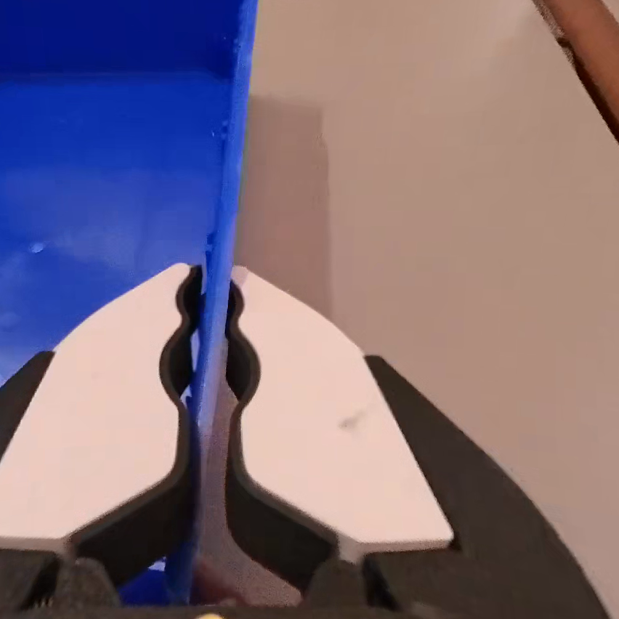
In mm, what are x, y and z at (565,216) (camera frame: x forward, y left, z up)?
(288, -125, 48)

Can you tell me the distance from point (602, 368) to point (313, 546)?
0.215 m

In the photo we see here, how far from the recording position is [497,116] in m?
0.321

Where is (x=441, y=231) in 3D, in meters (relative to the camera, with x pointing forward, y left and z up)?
(0.272, -0.062, 0.040)

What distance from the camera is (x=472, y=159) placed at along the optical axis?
301mm

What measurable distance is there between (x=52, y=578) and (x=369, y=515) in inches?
1.64

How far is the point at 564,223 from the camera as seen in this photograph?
28.5cm

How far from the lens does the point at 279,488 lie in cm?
7.1

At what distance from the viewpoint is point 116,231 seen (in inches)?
9.21

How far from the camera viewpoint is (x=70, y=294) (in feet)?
0.700

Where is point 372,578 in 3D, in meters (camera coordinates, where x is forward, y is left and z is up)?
(0.064, -0.007, -0.033)

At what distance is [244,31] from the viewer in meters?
0.164

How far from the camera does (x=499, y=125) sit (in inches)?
12.51

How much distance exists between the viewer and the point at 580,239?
0.282m
